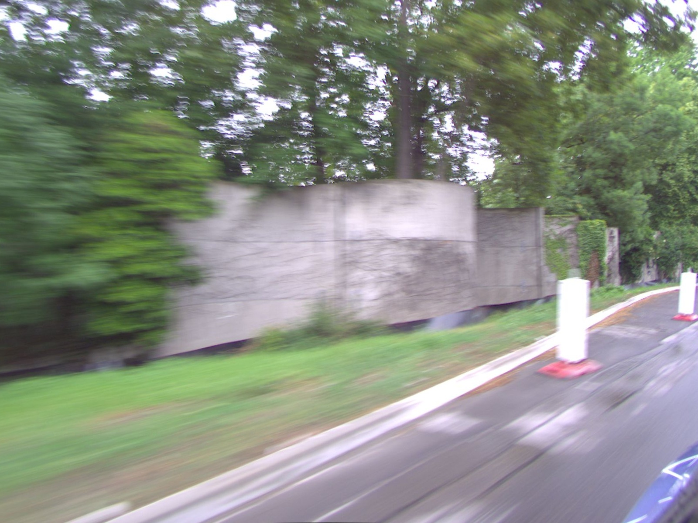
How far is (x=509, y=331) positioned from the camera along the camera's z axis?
26.5 feet

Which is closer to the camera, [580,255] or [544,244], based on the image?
[544,244]

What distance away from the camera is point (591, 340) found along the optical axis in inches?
333

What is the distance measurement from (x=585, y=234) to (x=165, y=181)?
22829mm

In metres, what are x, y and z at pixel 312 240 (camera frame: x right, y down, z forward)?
(-1.02, -0.55, 11.74)

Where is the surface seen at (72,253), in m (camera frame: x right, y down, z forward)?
(-4.32, -0.11, 6.55)

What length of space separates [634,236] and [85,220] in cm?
3102

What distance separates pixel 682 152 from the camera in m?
34.3

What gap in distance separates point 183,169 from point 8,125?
2.60 meters

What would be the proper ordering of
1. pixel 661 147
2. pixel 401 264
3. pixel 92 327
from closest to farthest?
pixel 92 327 → pixel 401 264 → pixel 661 147

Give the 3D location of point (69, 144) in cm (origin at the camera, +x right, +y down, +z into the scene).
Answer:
(-556, -223, 831)

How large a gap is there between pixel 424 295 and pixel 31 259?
8.39 m

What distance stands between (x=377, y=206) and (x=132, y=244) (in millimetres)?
5971

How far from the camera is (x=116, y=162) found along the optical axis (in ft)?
24.8

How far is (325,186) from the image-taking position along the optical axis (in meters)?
11.7

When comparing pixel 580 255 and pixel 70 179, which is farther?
pixel 580 255

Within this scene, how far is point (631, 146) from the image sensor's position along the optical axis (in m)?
27.3

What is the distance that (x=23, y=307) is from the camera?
6687mm

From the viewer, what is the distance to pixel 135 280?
727 cm

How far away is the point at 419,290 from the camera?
36.8ft

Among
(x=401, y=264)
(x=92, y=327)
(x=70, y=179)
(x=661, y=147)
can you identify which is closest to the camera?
(x=92, y=327)

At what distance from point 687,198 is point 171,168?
126 ft
